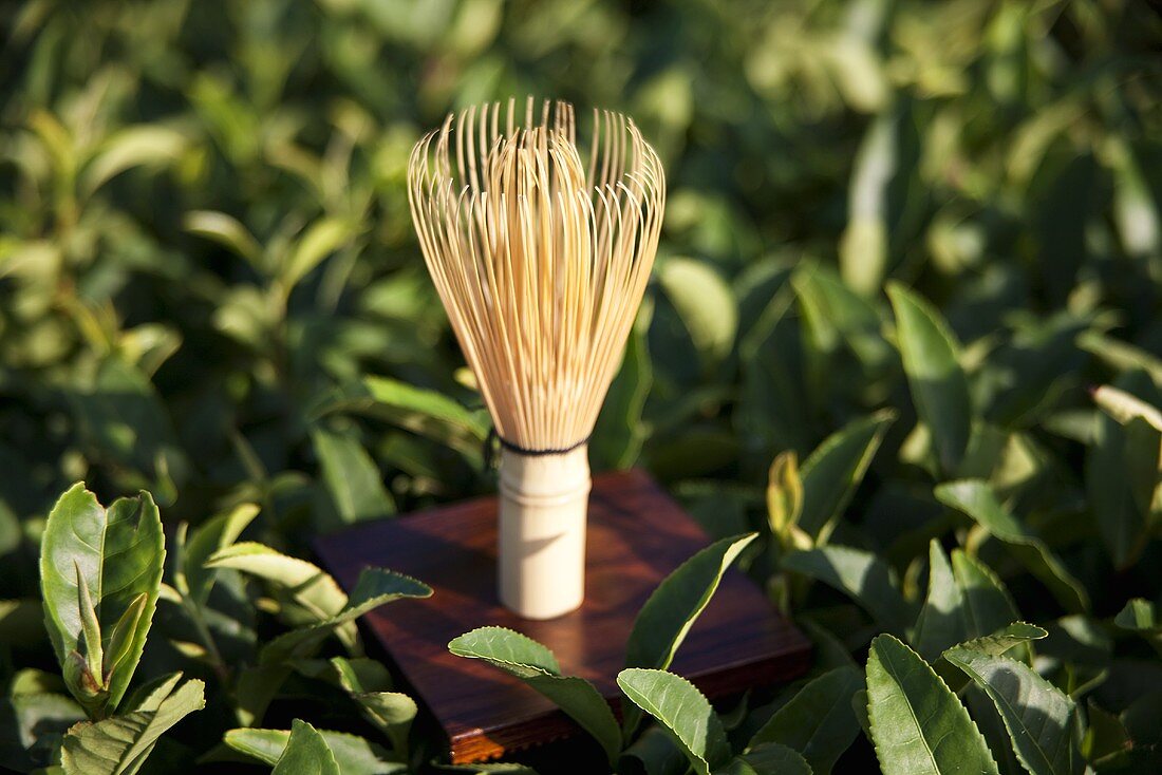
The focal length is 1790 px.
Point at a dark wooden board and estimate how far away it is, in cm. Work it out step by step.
Pixel: (577, 638)
Endpoints: (322, 562), (806, 641)
Size in the image = √((806 - 322)² + (641 - 562)²) = 490 px
Physical size ≈ 11.2 cm
Depth = focal length · physical size / size in the image = 1790 · 11.2 / 490 = 40.9 cm
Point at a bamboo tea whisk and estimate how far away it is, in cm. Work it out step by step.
Pixel: (541, 304)
Endpoints: (530, 99), (547, 615)
Size in the image = √((547 - 530)² + (615 - 99)²) = 516 px
Physical size ≈ 11.0 cm
Depth = focal length · physical size / size in the image = 1790 · 11.0 / 516 = 38.2 cm
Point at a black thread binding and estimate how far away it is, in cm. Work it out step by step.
Pixel: (521, 449)
Endpoints: (485, 449), (588, 441)
Size in the image = √((588 - 485)² + (449 - 441)²) = 103 px
Physical size ≈ 2.4 cm
Depth = focal length · physical size / size in the image = 1790 · 2.4 / 103 = 41.7 cm
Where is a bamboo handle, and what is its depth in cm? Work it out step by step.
Pixel: (544, 531)
Endpoints: (539, 617), (546, 454)
Size in the image = √((546 - 539)² + (617 - 454)²) = 163 px
Physical size ≈ 3.6 cm
Depth = focal length · physical size / size in the image = 1790 · 3.6 / 163 = 39.5 cm
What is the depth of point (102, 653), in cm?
38.0
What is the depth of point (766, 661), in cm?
39.9
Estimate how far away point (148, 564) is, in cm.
38.0
